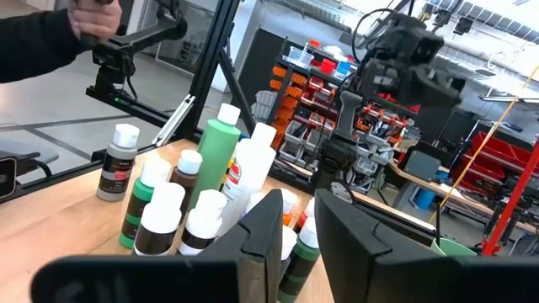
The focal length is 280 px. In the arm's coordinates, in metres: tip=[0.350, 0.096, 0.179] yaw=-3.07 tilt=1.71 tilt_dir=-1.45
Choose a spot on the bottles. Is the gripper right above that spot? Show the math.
Bottles: pixel (210, 194)
Where the gripper would land: below the picture
Error right in the picture ≈ -0.046 m
Error up in the picture ≈ 0.152 m
Picture right, in the arm's axes = (cos(yaw), sin(yaw)) = (cos(-3.07), sin(-3.07)) = (-0.997, -0.072)
Picture up, in the arm's axes = (-sin(yaw), cos(yaw)) = (0.072, -0.997)
Move = error right * picture right + error up * picture up = -0.046 * (-0.997, -0.072) + 0.152 * (0.072, -0.997) = (0.057, -0.148) m
Target = tip + move = (0.350, 0.096) + (0.057, -0.148) = (0.407, -0.052) m
Length of the move = sqrt(0.057^2 + (-0.148)^2) = 0.159 m
Lined up (within 0.02 m)? 0.159 >= 0.02, so no
